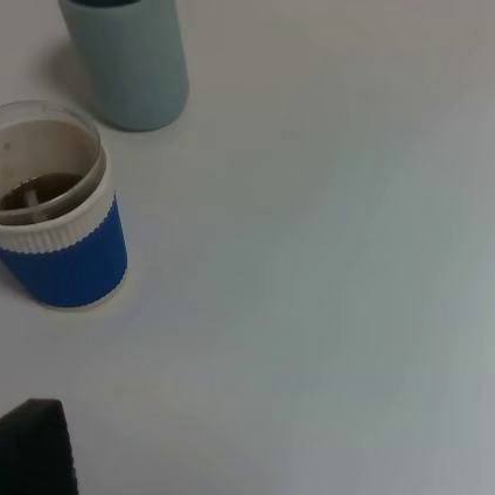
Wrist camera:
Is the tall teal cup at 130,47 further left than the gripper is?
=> yes
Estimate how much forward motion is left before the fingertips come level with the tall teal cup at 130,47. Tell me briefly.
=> 12.8 in forward.
